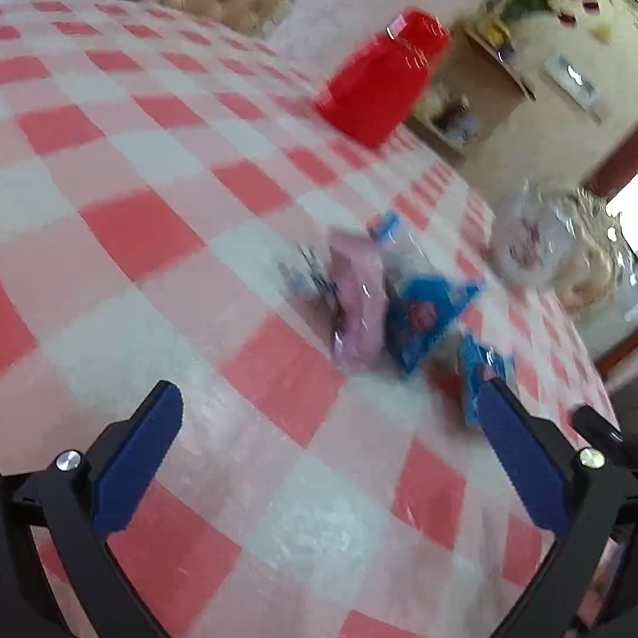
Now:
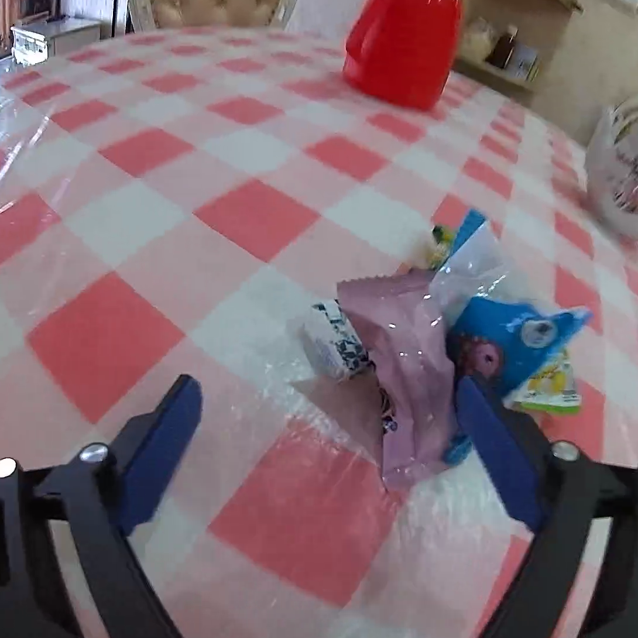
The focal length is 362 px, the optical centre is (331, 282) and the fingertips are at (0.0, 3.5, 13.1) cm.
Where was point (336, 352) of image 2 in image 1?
[310, 278]
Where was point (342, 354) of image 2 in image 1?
[312, 279]
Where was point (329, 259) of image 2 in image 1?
[296, 228]
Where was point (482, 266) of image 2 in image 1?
[408, 247]
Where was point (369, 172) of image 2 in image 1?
[325, 181]
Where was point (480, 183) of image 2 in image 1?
[403, 213]
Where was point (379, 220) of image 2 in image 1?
[330, 214]
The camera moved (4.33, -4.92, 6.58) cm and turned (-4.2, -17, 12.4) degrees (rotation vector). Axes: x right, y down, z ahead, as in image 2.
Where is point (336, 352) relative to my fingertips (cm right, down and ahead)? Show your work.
Match in image 1: (310, 278)
Lens distortion: small
Without the rotation = (310, 278) rotated by (4.2, 17, -12.4) degrees = (415, 244)
Disparity in y = 244 - 352 = -108 px
Pixels from centre = 244 - 282 = -38 px
Depth = (focal length × move down - pixels from centre × move ahead) / disparity = (362 × (-4.92) - (-38) × 6.58) / (-108) = (-1781.04 - (-250.04)) / (-108) = -1531 / (-108) = 14.2 cm
Right of the camera = (x - centre x) × depth / focal length = (336 - 331) × 14.2 / 362 = 0.2 cm
Down from the camera = (y - centre y) × depth / focal length = (352 - 282) × 14.2 / 362 = 2.7 cm
Offset = (right, down, depth) - fingertips = (0.2, 2.7, 14.2) - (0.0, 3.5, 13.1) = (0.2, -0.8, 1.1) cm
Between the fingers? maybe
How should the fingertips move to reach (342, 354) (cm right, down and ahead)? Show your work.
Match in image 1: (312, 279)
Lens distortion: small
Without the rotation = (312, 279) rotated by (4.2, 17, -12.4) degrees = (417, 244)
Disparity in y = 244 - 354 = -110 px
Pixels from centre = 244 - 282 = -38 px
Depth = (focal length × move down - pixels from centre × move ahead) / disparity = (362 × (-4.92) - (-38) × 6.58) / (-110) = (-1781.04 - (-250.04)) / (-110) = -1531 / (-110) = 13.9 cm
Right of the camera = (x - centre x) × depth / focal length = (342 - 331) × 13.9 / 362 = 0.4 cm
Down from the camera = (y - centre y) × depth / focal length = (354 - 282) × 13.9 / 362 = 2.8 cm
Offset = (right, down, depth) - fingertips = (0.4, 2.8, 13.9) - (0.0, 3.5, 13.1) = (0.4, -0.7, 0.8) cm
Between the fingers? maybe
